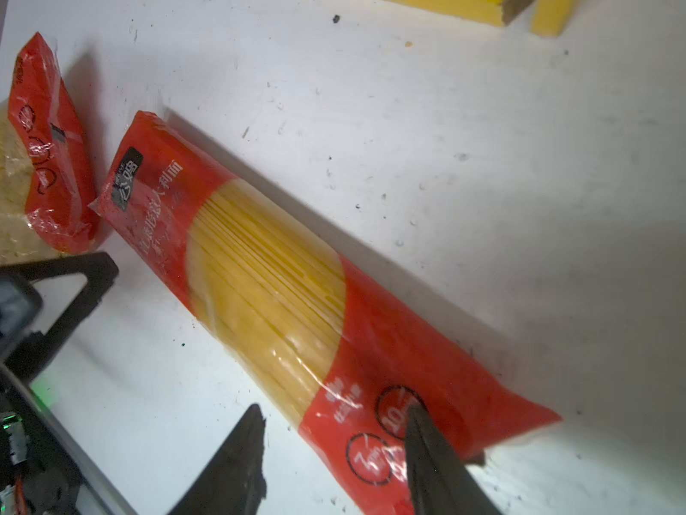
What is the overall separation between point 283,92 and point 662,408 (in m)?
0.225

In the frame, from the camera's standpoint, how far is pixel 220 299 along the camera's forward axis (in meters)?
0.154

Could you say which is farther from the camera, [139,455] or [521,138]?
[139,455]

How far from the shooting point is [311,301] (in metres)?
0.134

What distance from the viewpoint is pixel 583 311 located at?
0.396 ft

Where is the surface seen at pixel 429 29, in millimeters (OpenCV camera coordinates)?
(43, -107, 145)

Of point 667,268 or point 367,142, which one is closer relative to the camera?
point 667,268

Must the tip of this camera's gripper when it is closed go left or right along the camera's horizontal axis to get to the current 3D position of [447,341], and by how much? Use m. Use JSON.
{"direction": "right", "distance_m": 0.049}

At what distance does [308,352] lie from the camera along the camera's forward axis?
131mm

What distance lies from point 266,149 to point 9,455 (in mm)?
363

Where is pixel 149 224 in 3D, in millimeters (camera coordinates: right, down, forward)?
(-124, -20, 181)

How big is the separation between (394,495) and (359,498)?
0.016 meters

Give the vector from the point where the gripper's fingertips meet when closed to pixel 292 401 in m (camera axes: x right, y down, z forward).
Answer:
(-0.020, 0.014, 0.040)

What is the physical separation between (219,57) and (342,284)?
0.179m

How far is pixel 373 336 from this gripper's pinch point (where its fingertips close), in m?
0.038

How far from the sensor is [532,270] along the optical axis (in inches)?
5.02

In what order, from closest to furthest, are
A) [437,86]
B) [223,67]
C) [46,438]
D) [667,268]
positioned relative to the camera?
[667,268], [437,86], [223,67], [46,438]

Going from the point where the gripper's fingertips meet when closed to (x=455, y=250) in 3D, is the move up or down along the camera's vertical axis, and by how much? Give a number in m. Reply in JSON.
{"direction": "up", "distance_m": 0.052}

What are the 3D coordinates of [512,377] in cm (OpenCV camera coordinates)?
(7.4, 4.9, 13.0)

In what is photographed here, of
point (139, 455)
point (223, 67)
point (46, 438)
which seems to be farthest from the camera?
point (46, 438)

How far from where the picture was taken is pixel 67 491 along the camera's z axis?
244 mm

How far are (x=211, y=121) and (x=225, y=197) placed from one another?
0.075 meters

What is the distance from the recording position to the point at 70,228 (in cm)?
22.0

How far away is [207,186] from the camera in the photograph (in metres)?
0.166

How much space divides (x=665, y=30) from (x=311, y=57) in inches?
6.14

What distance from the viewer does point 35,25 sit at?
0.310 m

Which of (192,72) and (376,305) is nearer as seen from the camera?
(376,305)
